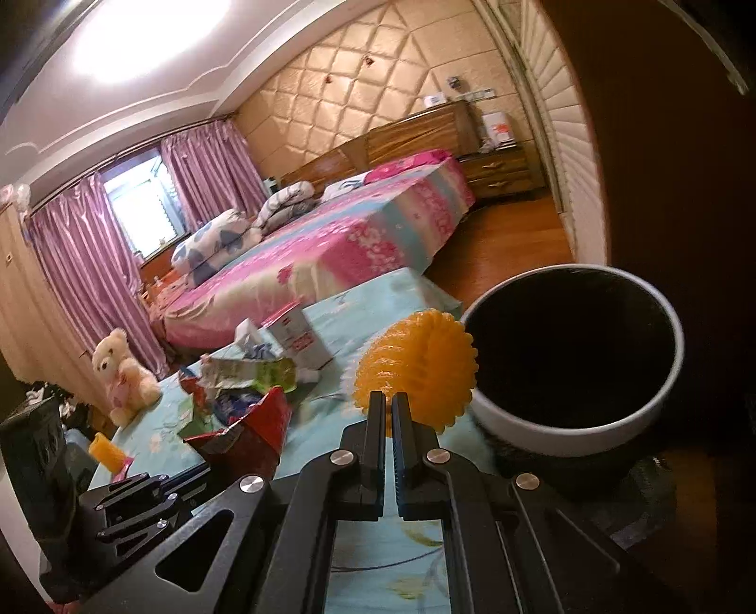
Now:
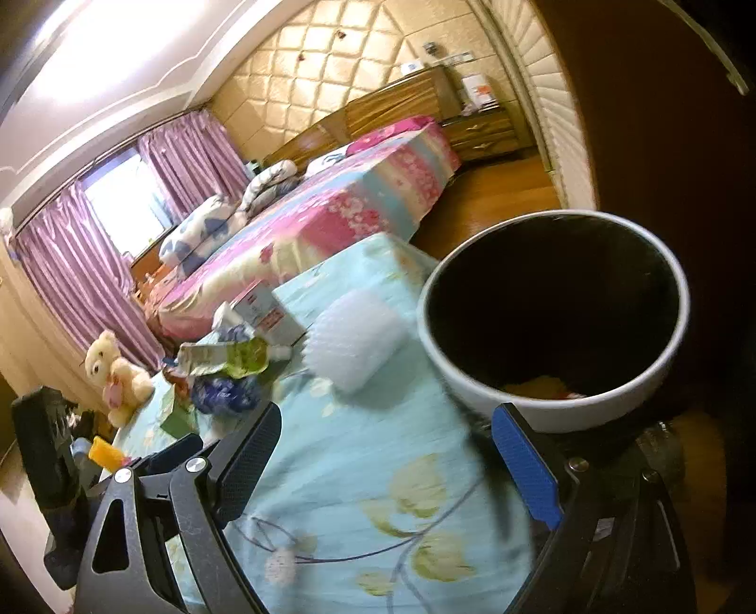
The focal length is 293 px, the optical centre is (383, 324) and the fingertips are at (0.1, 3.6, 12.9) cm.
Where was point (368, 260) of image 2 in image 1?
[396, 295]
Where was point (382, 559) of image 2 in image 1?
[415, 566]
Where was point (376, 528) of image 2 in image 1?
[410, 539]
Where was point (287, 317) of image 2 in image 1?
[317, 342]
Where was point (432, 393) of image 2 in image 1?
[460, 422]
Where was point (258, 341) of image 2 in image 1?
[287, 362]
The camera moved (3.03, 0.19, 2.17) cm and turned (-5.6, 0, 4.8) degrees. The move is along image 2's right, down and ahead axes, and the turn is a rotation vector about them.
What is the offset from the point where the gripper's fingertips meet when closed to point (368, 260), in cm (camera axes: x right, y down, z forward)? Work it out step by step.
Match in image 1: (396, 295)
Lens distortion: small
Corrected for the turn = (396, 295) rotated by (5.6, 0, -4.8) degrees = (392, 265)
Parallax in x = 392 − 368 = 24 px
Pixels from centre = 392 − 383 = 9 px
Depth = (focal length × move right − pixels from centre × move ahead) ÷ parallax = (293 × 3.03 − 9 × 2.17) ÷ 24 = (887.79 − 19.53) ÷ 24 = 868.26 ÷ 24 = 36.2 cm
Right of the camera = (x − centre x) × depth ÷ focal length = (368 − 383) × 36.2 ÷ 293 = -1.9 cm
Down from the camera = (y − centre y) × depth ÷ focal length = (260 − 324) × 36.2 ÷ 293 = -7.9 cm
From the fingertips = (right, down, depth) − fingertips = (-1.9, -7.9, 36.2) − (0.1, 3.6, 12.9) = (-2.0, -11.5, 23.3) cm
Between the fingers? no
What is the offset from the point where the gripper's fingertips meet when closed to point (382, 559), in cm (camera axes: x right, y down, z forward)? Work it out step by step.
Match in image 1: (415, 566)
Lens distortion: too large to triangulate
Depth ≈ 11.7 cm
Right of the camera ≈ 0.0 cm
Down from the camera ≈ 12.4 cm
From the fingertips = (right, down, depth) − fingertips = (0.0, 12.4, 11.7) − (0.1, 3.6, 12.9) = (-0.1, 8.8, -1.2) cm
Between the fingers? no
